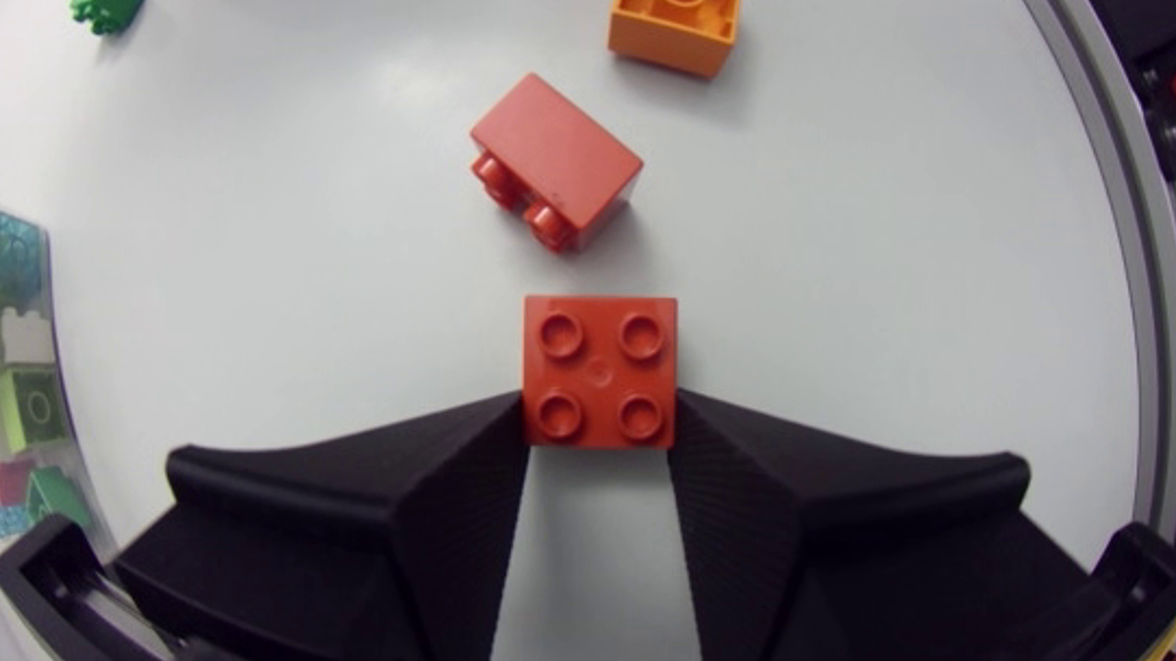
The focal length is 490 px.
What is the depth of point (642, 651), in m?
0.11
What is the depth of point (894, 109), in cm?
13.5
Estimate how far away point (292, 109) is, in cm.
12.7
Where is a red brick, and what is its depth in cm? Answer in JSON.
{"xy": [601, 370], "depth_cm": 10.0}
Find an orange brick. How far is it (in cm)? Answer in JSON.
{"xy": [679, 3], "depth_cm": 11.3}
